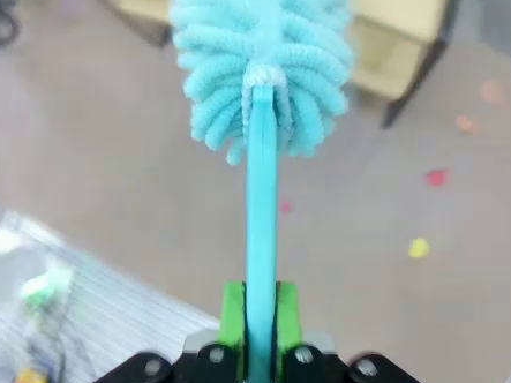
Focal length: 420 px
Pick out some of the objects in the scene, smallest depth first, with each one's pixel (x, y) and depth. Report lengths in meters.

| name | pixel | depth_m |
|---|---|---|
| orange paper dot | [465, 125] | 0.577 |
| red paper dot | [436, 178] | 0.586 |
| yellow paper dot | [419, 248] | 0.589 |

